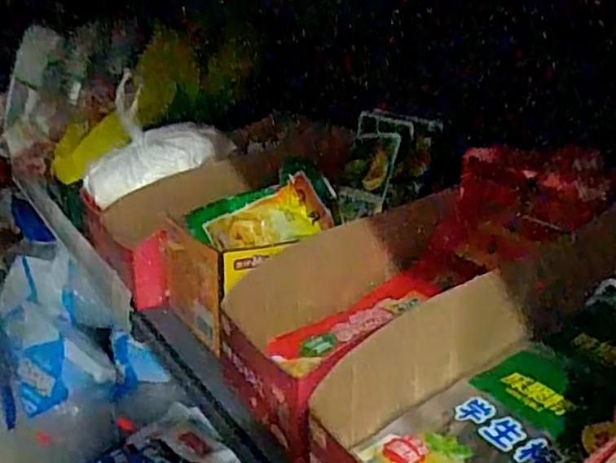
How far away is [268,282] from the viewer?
458 mm

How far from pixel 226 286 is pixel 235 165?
23.7 cm

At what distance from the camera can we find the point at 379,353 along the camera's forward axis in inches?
13.65

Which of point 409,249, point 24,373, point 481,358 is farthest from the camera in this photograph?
point 24,373

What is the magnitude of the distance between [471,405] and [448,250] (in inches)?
5.77

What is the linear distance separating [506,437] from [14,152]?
76.8cm

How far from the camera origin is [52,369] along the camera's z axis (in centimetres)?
77.3

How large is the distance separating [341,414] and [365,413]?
1.6cm

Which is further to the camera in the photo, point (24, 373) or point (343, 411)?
point (24, 373)

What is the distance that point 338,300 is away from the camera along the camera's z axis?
0.48 metres

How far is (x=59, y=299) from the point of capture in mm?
843

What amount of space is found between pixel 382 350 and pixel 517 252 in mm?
168

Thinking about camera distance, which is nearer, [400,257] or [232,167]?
[400,257]

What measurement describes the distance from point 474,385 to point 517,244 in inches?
5.29

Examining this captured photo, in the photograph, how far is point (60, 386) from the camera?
0.76 metres

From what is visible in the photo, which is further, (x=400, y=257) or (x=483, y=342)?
(x=400, y=257)

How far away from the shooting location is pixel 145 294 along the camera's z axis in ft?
1.85

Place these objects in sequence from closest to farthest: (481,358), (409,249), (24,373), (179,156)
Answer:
(481,358), (409,249), (179,156), (24,373)

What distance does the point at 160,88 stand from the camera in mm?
802

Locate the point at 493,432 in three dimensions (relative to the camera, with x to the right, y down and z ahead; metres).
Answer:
(0.097, 0.105, 0.338)

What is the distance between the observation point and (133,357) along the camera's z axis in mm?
816

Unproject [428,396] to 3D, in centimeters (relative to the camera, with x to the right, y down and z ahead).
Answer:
(6.8, 9.3, 36.8)

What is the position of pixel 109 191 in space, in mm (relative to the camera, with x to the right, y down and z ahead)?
(-198, -39, 647)
